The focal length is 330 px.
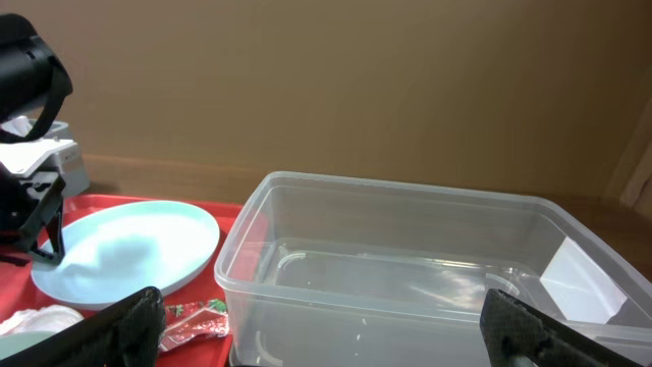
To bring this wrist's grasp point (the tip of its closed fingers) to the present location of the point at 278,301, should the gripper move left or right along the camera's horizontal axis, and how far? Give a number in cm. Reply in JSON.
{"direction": "left", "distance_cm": 2.9}

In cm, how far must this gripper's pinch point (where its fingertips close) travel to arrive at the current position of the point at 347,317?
13.7

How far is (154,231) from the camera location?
1.353ft

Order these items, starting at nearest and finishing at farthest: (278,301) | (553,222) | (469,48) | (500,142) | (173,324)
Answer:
1. (278,301)
2. (173,324)
3. (553,222)
4. (469,48)
5. (500,142)

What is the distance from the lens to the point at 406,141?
23.65 inches

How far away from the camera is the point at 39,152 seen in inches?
12.01

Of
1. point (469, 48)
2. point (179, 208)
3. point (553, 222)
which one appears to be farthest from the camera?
point (469, 48)

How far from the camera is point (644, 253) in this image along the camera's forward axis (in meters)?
0.462

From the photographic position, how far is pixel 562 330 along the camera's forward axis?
68 millimetres

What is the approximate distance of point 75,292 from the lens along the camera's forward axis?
0.315 m

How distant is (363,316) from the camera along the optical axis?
0.214 meters

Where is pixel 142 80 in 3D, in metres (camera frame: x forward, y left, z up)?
(0.581, 0.320, 0.181)

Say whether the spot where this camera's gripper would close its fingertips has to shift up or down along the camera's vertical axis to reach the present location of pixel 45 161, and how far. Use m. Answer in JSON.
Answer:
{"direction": "up", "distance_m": 0.055}

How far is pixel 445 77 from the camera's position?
54.8 centimetres

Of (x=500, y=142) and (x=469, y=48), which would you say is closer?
(x=469, y=48)

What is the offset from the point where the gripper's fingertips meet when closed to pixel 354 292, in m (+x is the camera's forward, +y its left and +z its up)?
(0.254, -0.033, -0.081)

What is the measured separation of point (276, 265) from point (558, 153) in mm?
546

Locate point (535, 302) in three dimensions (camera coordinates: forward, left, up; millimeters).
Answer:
(343, -222, -126)

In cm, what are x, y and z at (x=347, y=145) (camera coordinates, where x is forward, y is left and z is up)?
(61.0, -4.6, 6.8)

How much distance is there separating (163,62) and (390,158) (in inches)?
17.13

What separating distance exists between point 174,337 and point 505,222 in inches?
13.75

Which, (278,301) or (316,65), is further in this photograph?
(316,65)

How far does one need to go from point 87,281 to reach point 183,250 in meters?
0.095

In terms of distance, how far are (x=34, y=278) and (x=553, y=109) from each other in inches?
29.45

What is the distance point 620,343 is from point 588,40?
19.56 inches

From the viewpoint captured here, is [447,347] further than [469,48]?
No

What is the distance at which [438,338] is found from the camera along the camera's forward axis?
0.723 ft
